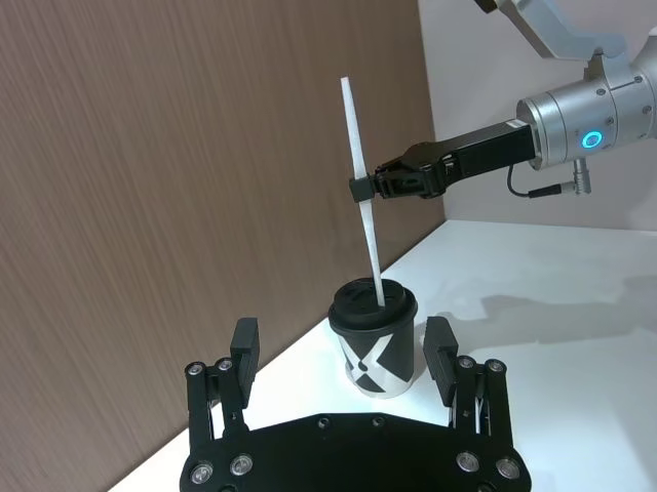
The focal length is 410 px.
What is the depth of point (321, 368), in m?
0.492
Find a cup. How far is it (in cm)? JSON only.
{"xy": [375, 335], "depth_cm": 37.6}
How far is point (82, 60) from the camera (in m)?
0.335
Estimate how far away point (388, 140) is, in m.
0.676
